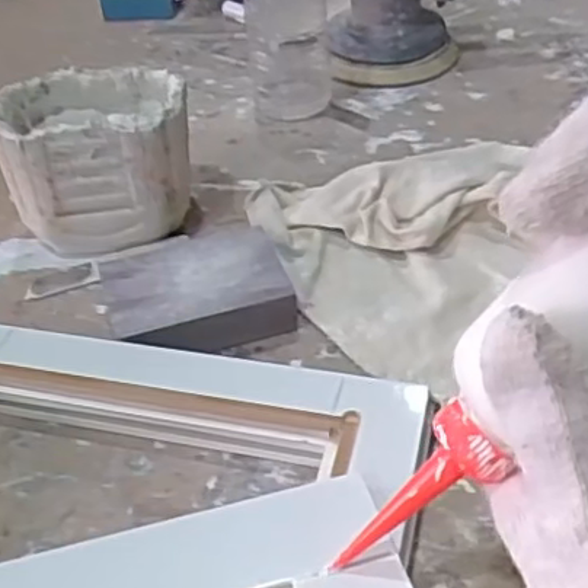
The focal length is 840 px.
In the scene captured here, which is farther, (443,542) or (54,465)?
(54,465)

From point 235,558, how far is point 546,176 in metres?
0.176

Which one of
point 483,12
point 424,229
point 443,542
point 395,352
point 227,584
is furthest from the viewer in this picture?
point 483,12

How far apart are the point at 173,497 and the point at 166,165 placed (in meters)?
0.205

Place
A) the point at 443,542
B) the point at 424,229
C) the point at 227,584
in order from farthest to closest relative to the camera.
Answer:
the point at 424,229, the point at 443,542, the point at 227,584

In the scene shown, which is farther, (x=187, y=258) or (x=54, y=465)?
(x=187, y=258)

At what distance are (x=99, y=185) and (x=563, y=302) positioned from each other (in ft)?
1.046

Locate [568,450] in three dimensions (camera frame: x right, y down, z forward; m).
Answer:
(0.073, 0.042, 0.227)

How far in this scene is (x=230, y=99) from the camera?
676 millimetres

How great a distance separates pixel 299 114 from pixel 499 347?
43.5 cm

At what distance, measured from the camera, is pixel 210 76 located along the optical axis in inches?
28.09

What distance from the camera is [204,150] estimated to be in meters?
0.614

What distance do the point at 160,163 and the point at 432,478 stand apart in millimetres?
277

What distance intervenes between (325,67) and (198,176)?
0.512ft

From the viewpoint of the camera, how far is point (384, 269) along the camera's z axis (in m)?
0.489

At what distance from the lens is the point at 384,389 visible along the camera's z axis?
1.299 feet

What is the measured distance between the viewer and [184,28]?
79.1cm

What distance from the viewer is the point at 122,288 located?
45.8 centimetres

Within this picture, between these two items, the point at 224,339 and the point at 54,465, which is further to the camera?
the point at 224,339

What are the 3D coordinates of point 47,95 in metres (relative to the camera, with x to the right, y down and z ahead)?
(-0.157, -0.126, 0.536)

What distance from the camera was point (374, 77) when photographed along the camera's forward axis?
672mm

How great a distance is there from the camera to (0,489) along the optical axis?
1.270 ft

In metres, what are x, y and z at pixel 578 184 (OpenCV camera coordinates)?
(0.075, -0.029, 0.229)
